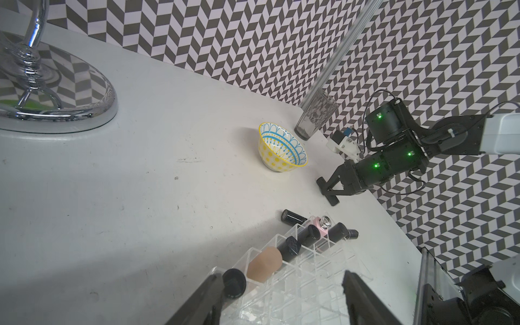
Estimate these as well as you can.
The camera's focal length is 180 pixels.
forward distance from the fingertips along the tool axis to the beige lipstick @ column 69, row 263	1.6 inches.
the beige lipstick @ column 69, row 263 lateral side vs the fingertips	Left.
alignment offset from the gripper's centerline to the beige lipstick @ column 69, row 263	Left: 6.7 inches; down: 1.6 inches.
